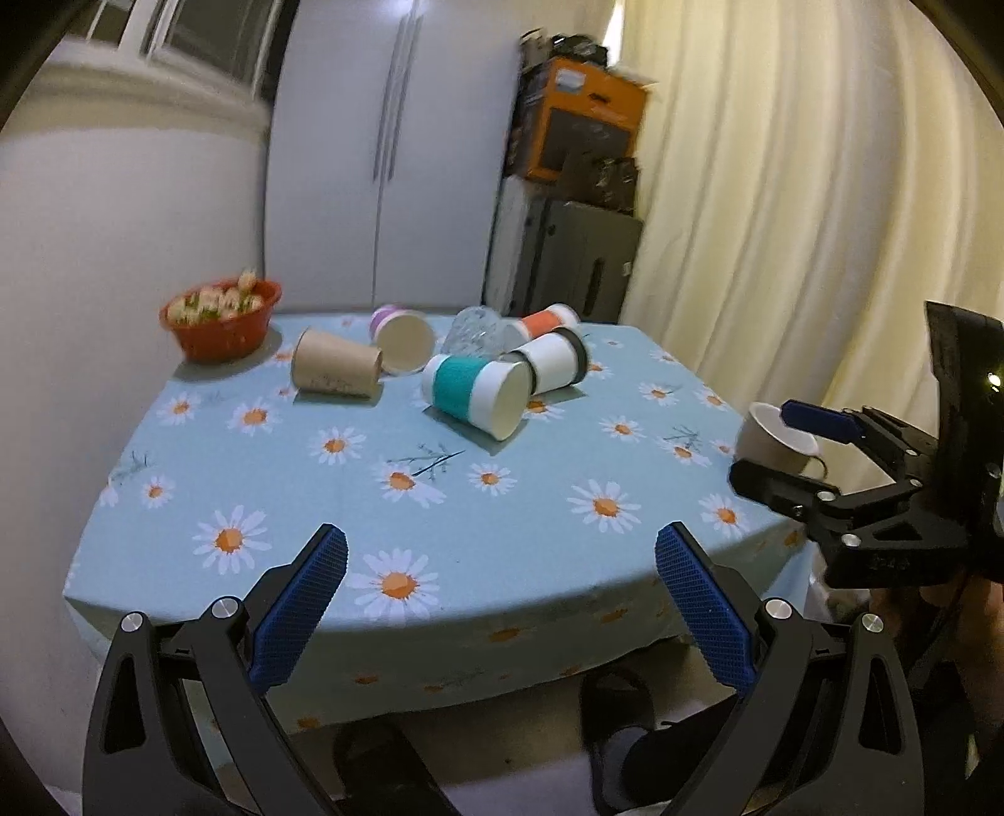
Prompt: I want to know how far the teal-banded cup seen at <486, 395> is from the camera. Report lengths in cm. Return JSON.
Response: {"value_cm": 34.0}

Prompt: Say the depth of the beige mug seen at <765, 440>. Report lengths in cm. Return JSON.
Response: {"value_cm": 34.8}

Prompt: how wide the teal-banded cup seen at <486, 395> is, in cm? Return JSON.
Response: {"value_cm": 6.2}

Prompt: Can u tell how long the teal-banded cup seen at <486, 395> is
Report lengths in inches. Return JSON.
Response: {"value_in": 4.1}

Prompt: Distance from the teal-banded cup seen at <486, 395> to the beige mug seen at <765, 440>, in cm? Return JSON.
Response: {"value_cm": 29.9}

